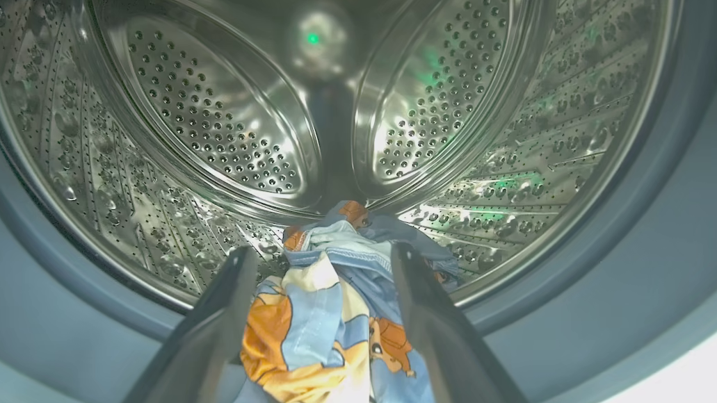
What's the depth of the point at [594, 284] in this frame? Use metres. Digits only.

0.175

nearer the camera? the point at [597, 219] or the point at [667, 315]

point at [667, 315]

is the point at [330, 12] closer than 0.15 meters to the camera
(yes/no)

no

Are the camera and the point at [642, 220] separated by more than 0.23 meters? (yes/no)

no

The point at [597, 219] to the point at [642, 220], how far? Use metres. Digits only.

0.023

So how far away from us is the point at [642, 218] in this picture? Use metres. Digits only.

0.160

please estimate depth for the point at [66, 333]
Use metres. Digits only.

0.143

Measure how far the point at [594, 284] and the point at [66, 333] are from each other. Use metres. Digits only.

0.251

